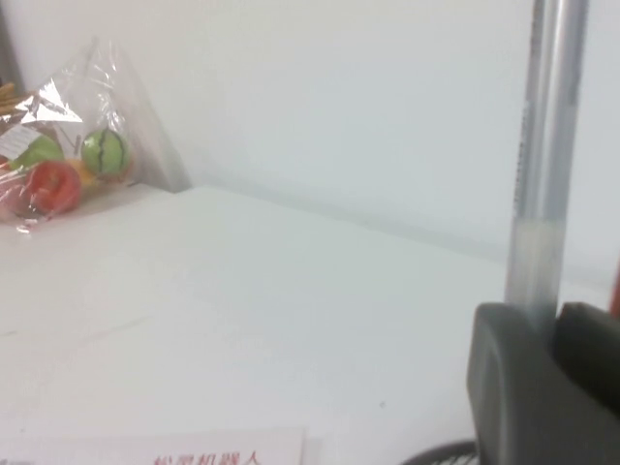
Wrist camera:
Between point column 457, row 116 and point column 222, row 380, the one lying at greater depth is point column 457, row 116.
Going straight from point column 457, row 116 to point column 74, row 127 covers 52 centimeters.
Point column 370, row 265 and point column 75, row 332 sit about 24 centimeters from each other.
By my estimate, point column 482, row 429 is 10 centimeters from the camera.
Point column 74, row 127 has a depth from the camera of 78 centimeters.
Going straight from point column 482, row 429 to point column 46, row 153 covers 74 centimeters.
From where the picture was taken, point column 370, row 265 is about 49 centimeters away.
